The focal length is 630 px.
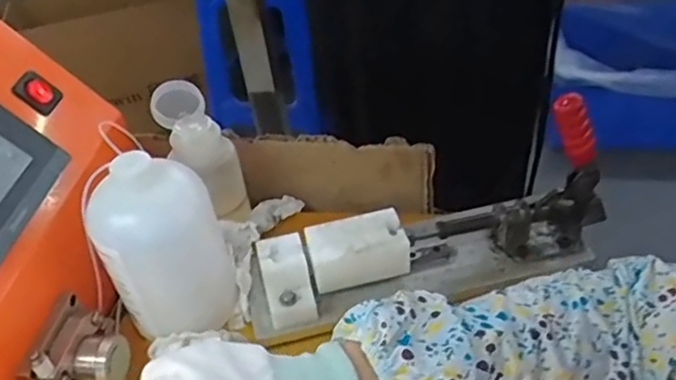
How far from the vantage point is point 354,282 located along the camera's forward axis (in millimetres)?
459

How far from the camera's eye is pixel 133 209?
1.291 ft

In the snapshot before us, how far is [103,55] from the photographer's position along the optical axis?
1.816m

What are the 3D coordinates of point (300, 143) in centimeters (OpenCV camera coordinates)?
(-3.3, -4.0, 54.5)

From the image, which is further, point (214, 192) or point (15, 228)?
point (214, 192)

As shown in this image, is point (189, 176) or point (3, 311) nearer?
point (3, 311)

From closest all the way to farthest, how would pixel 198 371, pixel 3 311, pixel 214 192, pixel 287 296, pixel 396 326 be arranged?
pixel 198 371, pixel 396 326, pixel 3 311, pixel 287 296, pixel 214 192

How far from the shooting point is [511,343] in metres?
0.339

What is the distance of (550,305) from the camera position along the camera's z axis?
0.355m

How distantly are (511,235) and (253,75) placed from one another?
48.6cm

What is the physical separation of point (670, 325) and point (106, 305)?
1.151 feet

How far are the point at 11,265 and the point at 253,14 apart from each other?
0.475m

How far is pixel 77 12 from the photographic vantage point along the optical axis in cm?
171.2

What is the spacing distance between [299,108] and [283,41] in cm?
18.9

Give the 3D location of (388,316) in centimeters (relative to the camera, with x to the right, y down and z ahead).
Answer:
(2.6, 6.5, 32.4)

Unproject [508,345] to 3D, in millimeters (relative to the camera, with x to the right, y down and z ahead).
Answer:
(91, 83, 337)

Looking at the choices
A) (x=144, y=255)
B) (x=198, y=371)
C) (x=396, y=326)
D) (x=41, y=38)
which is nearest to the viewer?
(x=198, y=371)

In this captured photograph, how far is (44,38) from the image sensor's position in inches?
69.14

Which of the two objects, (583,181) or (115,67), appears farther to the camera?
(115,67)

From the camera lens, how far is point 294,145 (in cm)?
54.7

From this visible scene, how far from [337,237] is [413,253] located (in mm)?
67

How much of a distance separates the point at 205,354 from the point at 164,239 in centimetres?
13.1

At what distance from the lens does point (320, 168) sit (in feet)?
1.823
